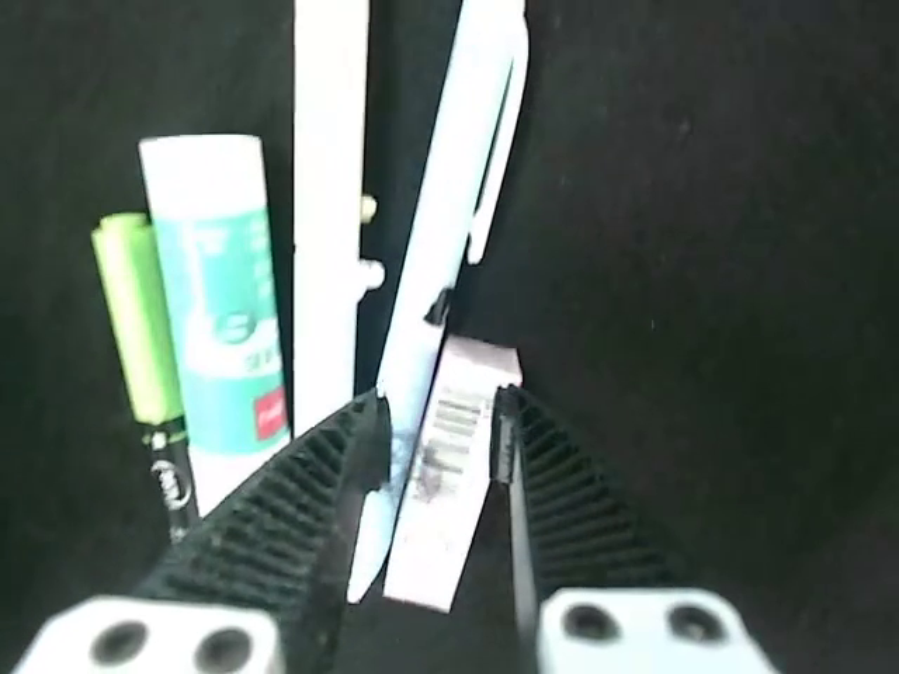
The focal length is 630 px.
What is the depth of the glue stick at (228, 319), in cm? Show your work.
True size ≈ 2.0 cm
Edges: (171, 327), (276, 314)
Size in pixels = √((276 - 171)² + (327 - 314)²) = 106 px
Distance = focal length · true size / size in pixels = 630 · 2.0 / 106 = 11.9 cm
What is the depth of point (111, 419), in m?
0.15
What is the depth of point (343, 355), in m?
0.13
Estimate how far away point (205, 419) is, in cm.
12.8
